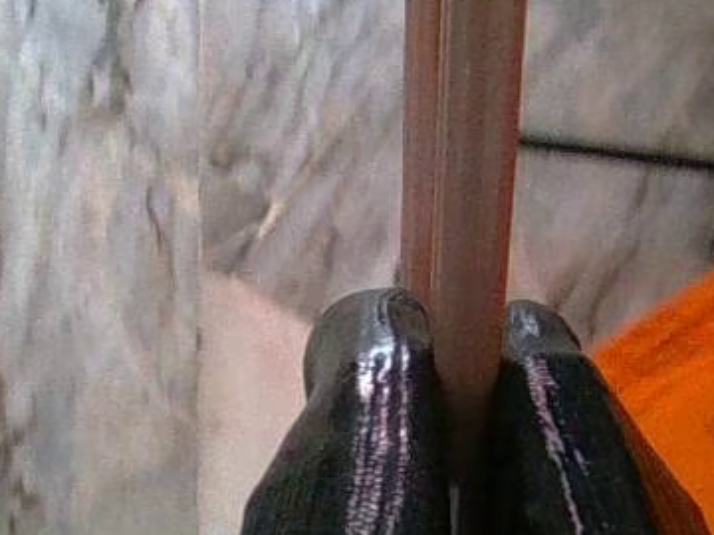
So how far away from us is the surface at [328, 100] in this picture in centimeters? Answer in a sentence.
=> The distance from the camera to the surface at [328, 100] is 92.0 cm.
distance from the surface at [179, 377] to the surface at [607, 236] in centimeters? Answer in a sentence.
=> distance from the surface at [179, 377] to the surface at [607, 236] is roughly 45.8 cm
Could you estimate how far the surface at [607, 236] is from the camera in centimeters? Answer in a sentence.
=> From the lens, the surface at [607, 236] is about 82.6 cm away.
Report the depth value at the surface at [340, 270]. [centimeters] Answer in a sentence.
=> The estimated depth of the surface at [340, 270] from the camera is 84.3 cm.
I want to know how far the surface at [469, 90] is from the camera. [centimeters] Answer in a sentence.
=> The surface at [469, 90] has a depth from the camera of 7.1 cm.
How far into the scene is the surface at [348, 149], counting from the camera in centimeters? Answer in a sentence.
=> The picture puts the surface at [348, 149] at a depth of 89.3 cm.
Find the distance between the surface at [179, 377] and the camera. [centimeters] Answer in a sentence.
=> From where the picture was taken, the surface at [179, 377] is about 82.5 cm away.
